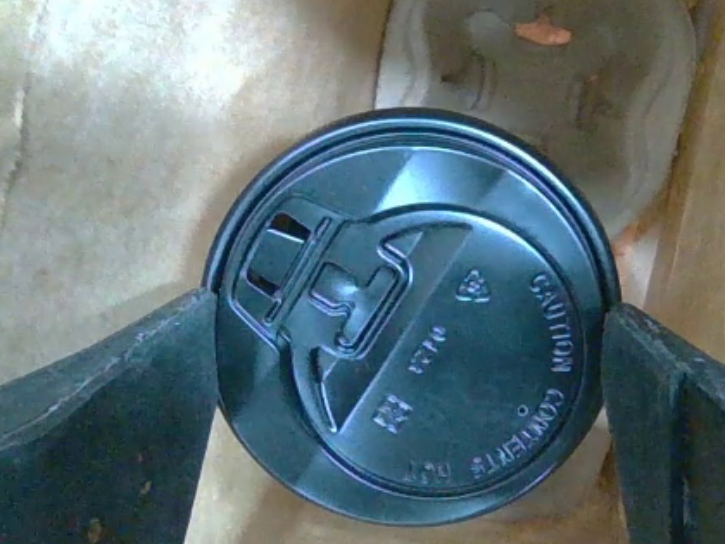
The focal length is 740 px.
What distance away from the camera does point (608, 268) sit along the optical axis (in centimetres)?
13.3

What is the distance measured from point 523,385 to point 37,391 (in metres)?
0.081

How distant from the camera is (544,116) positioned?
26.0 centimetres

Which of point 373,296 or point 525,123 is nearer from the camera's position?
point 373,296

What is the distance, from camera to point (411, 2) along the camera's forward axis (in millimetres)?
256

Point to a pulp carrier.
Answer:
[546,52]

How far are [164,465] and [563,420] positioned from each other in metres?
0.070

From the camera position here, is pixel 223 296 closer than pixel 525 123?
Yes

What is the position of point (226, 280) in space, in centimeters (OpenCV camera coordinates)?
(-2.5, 0.1, 14.3)

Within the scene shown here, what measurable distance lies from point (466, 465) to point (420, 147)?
61 mm

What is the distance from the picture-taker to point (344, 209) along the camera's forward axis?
0.137 meters

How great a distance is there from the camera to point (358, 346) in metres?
0.141

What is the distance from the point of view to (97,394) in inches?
3.93

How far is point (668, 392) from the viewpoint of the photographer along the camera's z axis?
0.096 m

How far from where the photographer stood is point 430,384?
14.1cm

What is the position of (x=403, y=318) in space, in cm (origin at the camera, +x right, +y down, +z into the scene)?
(0.8, 0.8, 13.9)

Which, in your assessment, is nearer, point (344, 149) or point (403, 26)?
point (344, 149)

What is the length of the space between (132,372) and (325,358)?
0.137 ft
